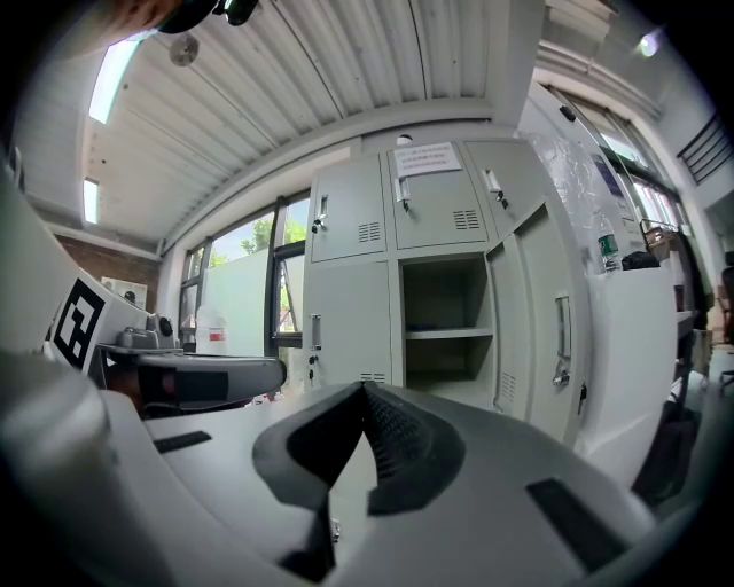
Let me know the depth of pixel <313, 158>. Answer in cm. No need to be exact.
125 cm.
Let me know the depth of pixel <445, 377>. Answer in cm. No need to be exact.
66 cm.
Let me know the depth of pixel <517, 381>. Answer in cm. No need to be exact.
28 cm.
Let me know the depth of pixel <290, 213>. Answer in cm. No need to be exact.
166 cm.
Let me know the depth of pixel <336, 278>. Answer in cm. No need to be exact.
52 cm.
Let me know the depth of pixel <323, 220>. Answer in cm. No need to be exact.
58 cm.
